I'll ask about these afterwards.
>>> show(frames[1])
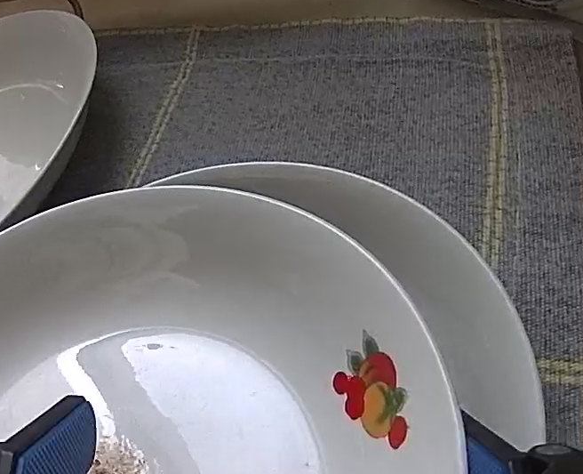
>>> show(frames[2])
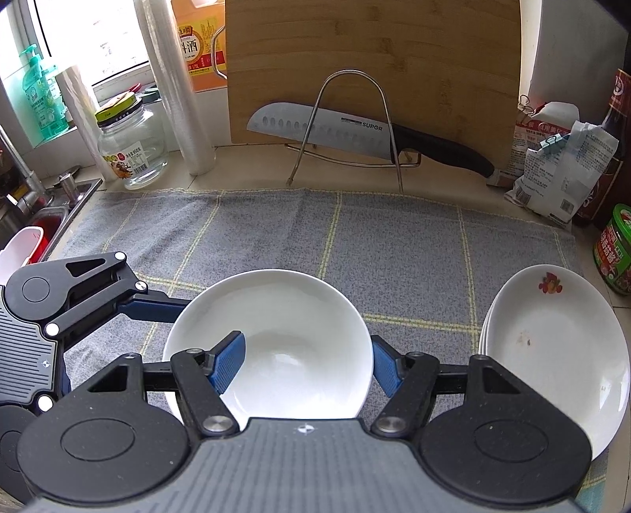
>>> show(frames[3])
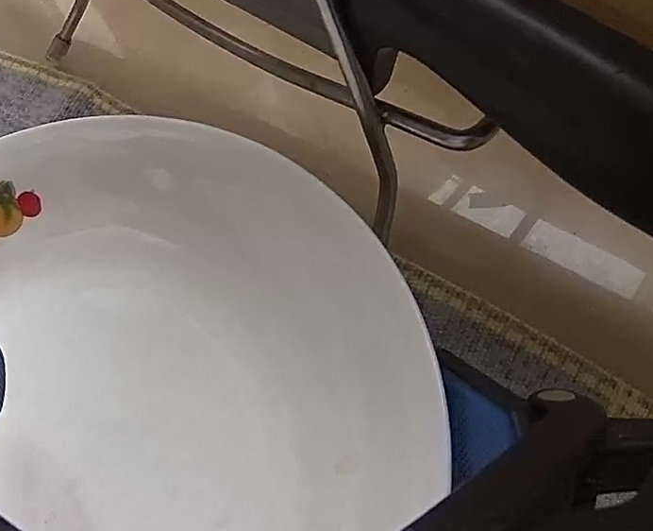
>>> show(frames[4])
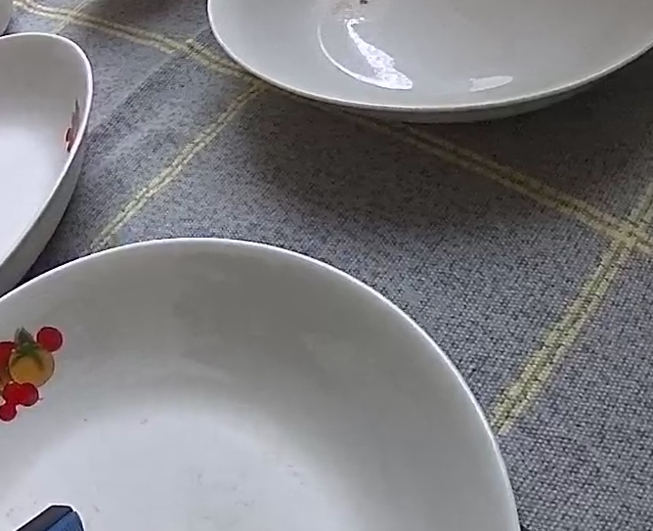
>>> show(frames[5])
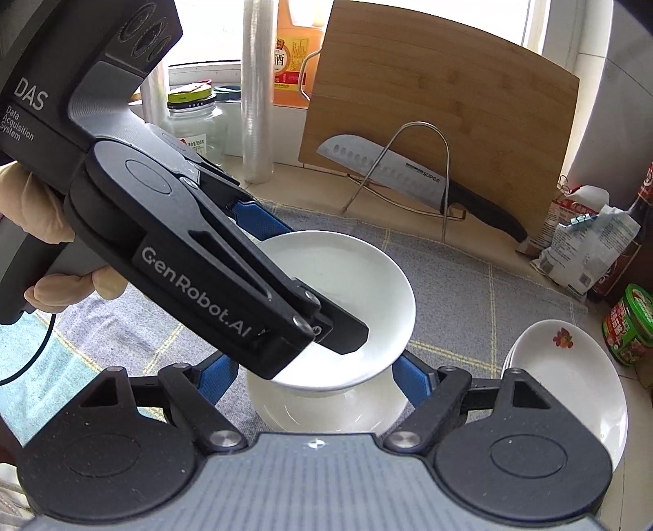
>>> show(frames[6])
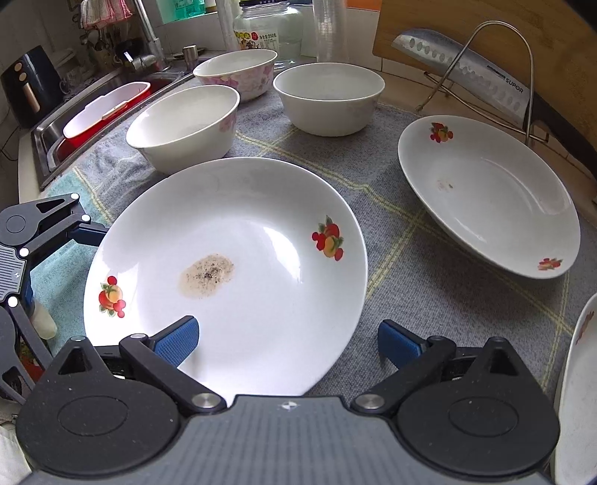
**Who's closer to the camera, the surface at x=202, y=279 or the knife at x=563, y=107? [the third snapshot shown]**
the knife at x=563, y=107

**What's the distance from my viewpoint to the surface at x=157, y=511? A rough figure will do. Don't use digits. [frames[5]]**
thirty-four millimetres

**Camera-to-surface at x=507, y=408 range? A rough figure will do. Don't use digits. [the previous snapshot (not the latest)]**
sixty-four millimetres

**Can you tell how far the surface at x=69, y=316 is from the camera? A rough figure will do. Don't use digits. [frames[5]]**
two hundred forty-eight millimetres

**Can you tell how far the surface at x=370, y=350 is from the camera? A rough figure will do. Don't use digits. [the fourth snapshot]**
one hundred sixty millimetres

